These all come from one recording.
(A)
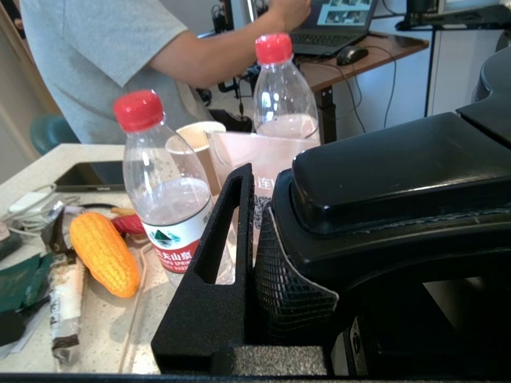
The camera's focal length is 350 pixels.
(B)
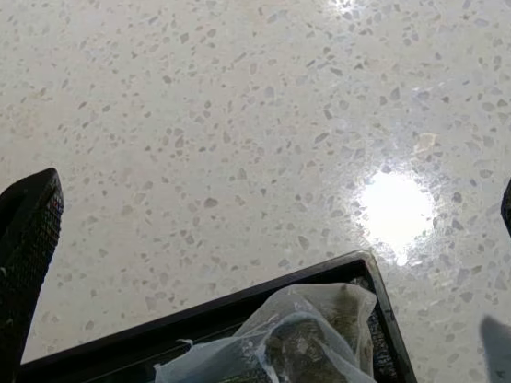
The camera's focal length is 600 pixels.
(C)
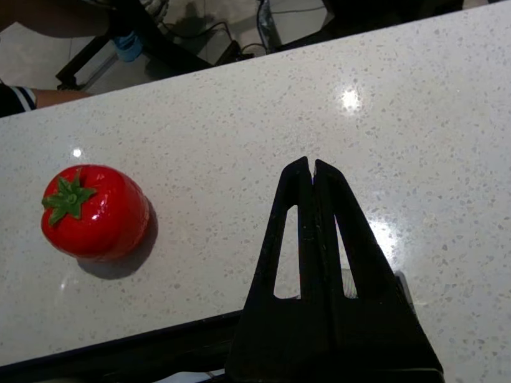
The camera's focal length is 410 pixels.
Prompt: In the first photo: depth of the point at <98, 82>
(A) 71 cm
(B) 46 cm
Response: A

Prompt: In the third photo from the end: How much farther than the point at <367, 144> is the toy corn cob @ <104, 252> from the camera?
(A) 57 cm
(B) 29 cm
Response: B

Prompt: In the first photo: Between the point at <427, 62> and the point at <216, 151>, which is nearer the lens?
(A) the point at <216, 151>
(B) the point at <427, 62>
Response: A

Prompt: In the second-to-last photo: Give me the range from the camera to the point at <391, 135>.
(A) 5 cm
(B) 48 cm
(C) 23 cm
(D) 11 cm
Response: C

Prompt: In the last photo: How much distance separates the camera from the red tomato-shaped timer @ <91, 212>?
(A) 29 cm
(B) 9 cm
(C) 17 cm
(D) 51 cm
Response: A

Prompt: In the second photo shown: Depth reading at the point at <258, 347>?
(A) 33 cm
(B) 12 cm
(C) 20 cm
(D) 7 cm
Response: B

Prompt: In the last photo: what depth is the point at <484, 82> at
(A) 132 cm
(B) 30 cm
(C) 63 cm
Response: B

